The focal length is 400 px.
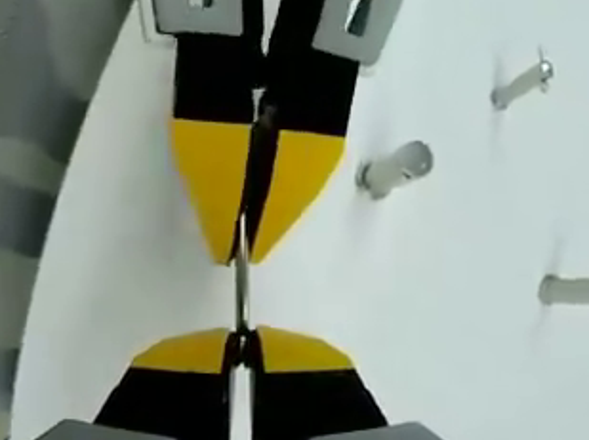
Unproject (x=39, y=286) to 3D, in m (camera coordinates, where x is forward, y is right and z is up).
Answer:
(0.217, -0.157, -0.049)

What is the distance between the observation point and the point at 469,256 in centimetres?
27.3

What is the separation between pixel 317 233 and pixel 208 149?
158 millimetres

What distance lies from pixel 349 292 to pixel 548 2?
14.22 inches

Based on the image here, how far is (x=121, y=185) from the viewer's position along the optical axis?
233mm

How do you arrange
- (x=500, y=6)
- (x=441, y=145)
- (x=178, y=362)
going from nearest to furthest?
(x=178, y=362)
(x=441, y=145)
(x=500, y=6)

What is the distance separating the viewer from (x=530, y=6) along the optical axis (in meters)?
0.315

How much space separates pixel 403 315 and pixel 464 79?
183 mm

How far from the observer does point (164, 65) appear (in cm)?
24.3

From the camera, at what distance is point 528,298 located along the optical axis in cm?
28.2

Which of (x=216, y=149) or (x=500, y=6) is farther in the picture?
(x=500, y=6)

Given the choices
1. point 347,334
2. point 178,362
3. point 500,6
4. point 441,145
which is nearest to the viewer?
point 178,362

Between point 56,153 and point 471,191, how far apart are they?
305mm

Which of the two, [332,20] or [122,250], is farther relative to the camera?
[122,250]

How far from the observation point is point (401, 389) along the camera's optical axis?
0.840 feet

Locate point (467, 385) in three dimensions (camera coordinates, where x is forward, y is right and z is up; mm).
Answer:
(266, 132, -127)

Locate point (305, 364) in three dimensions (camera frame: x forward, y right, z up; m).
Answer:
(0.092, 0.004, -0.035)

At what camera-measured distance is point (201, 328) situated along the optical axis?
0.235 meters

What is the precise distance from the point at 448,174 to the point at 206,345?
0.229 m

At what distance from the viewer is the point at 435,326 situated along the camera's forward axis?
264 millimetres

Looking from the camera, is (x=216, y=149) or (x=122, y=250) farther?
(x=122, y=250)

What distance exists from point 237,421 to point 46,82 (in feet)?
0.851

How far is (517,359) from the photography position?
0.276m
